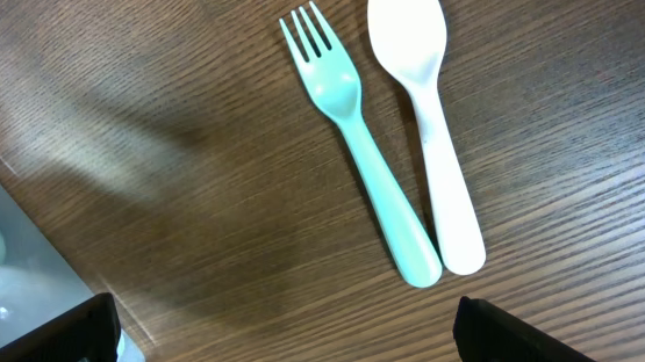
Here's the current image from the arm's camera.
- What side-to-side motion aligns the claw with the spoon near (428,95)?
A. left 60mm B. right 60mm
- B. right 60mm
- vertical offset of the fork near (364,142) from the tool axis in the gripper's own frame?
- Up 9mm
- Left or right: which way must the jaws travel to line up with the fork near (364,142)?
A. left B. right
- B. right
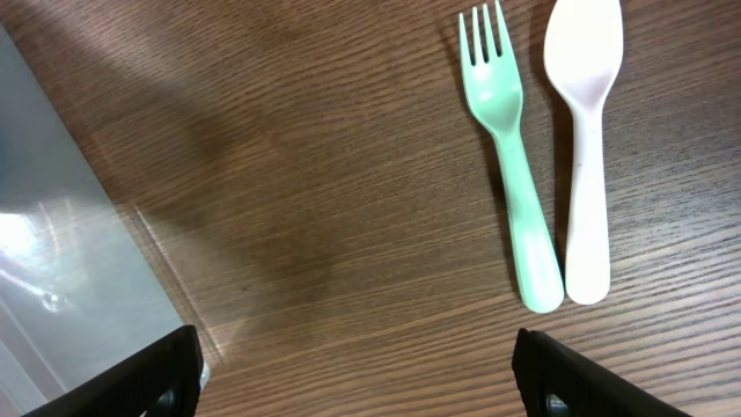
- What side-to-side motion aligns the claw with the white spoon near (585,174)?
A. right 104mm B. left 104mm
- A. right 104mm
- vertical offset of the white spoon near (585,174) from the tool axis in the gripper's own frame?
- Up 11mm
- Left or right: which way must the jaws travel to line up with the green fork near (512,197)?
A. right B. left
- A. right
